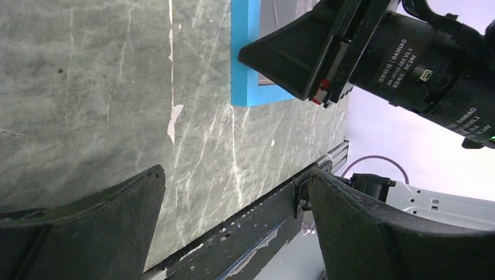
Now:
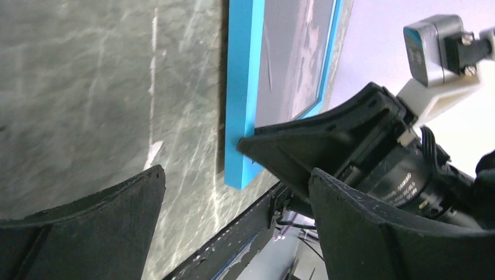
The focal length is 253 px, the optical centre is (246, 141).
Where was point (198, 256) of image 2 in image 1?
[224, 229]
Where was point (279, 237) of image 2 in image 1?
[308, 231]
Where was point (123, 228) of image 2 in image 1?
on the gripper
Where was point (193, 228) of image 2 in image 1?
[217, 197]
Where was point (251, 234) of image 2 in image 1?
[277, 220]
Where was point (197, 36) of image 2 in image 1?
[207, 15]
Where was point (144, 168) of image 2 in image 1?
[168, 126]
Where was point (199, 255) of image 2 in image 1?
[225, 228]
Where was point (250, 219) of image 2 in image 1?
[275, 203]
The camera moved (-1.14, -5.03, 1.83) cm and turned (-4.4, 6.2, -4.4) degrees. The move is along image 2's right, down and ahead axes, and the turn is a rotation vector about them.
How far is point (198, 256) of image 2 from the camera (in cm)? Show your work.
Same point in image 1: (224, 229)
Lens distortion: small
Without the rotation = (224, 229) rotated by (4.4, -6.2, 4.4) degrees = (191, 206)
Parallax in y = 206 - 256 = -50 px
Pixels from centre = 206 - 141 = 65 px
Depth = (focal length * move down - pixels from centre * move ahead) / parallax = (253 * (-5.03) - 65 * 1.83) / (-50) = (-1272.59 - 118.95) / (-50) = -1391.54 / (-50) = 27.8 cm
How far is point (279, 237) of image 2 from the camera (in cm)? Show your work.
Same point in image 1: (308, 231)
Lens distortion: small
Without the rotation = (308, 231) rotated by (4.4, -6.2, 4.4) degrees = (273, 211)
Parallax in y = 211 - 237 = -26 px
Pixels from centre = 211 - 141 = 70 px
Depth = (focal length * move down - pixels from centre * move ahead) / parallax = (253 * (-5.03) - 70 * 1.83) / (-26) = (-1272.59 - 128.1) / (-26) = -1400.69 / (-26) = 53.9 cm
